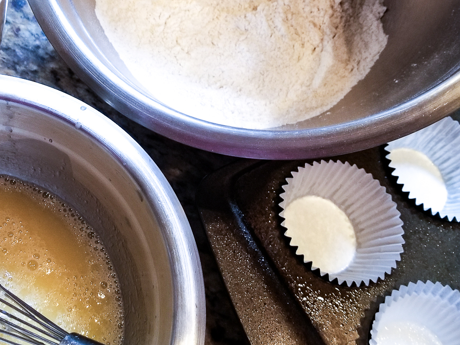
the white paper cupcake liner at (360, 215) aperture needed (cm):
7.4
